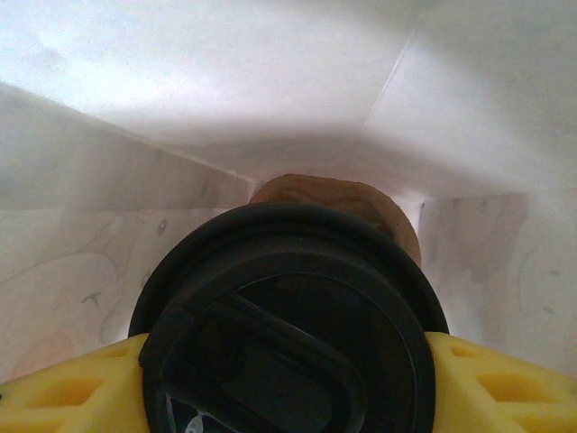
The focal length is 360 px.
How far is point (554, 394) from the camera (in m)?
0.065
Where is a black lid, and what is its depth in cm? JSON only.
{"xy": [287, 315], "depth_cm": 8.2}
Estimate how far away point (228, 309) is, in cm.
7.8
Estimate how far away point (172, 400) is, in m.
0.078
